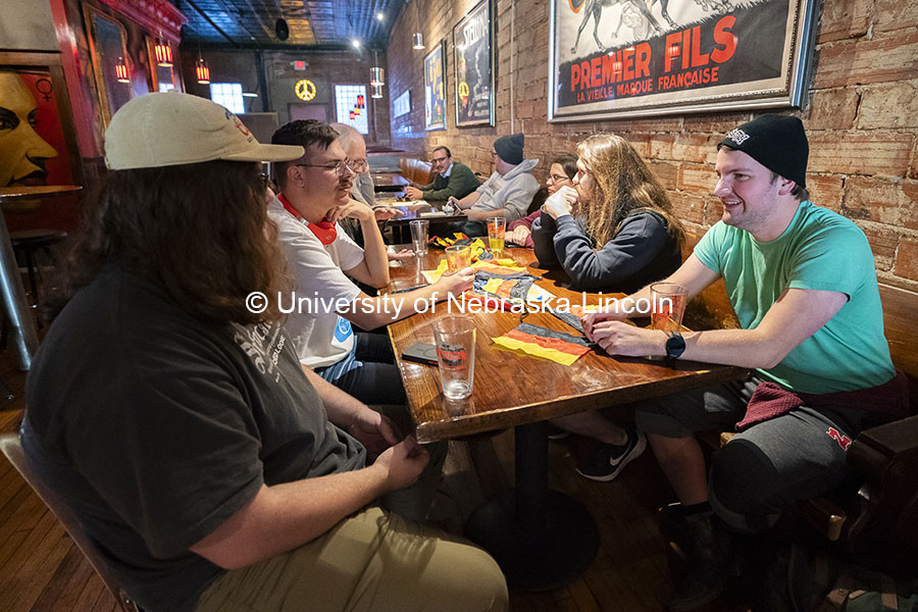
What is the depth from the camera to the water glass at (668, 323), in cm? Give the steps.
Opposite edges: (672, 282), (673, 358)
Actual size across the view ≈ 21.2 cm
Size in pixels = √((673 − 672)² + (358 − 282)²) = 76 px
Focal length ≈ 490 px
Distance = focal length × actual size ÷ size in pixels = 490 × 21.2 ÷ 76 = 136.7 cm
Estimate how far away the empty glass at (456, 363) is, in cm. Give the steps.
Opposite edges: (454, 316), (454, 400)
Actual size across the view ≈ 18.5 cm
Size in pixels = 400 − 316 = 84 px
Distance = focal length × actual size ÷ size in pixels = 490 × 18.5 ÷ 84 = 107.9 cm
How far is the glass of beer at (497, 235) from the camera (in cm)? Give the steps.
Opposite edges: (496, 216), (496, 258)
Actual size across the view ≈ 19.0 cm
Size in pixels = 258 − 216 = 42 px
Distance = focal length × actual size ÷ size in pixels = 490 × 19.0 ÷ 42 = 221.7 cm
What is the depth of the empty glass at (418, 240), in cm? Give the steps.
Opposite edges: (419, 219), (419, 256)
Actual size across the view ≈ 16.5 cm
Size in pixels = 256 − 219 = 37 px
Distance = focal length × actual size ÷ size in pixels = 490 × 16.5 ÷ 37 = 218.5 cm
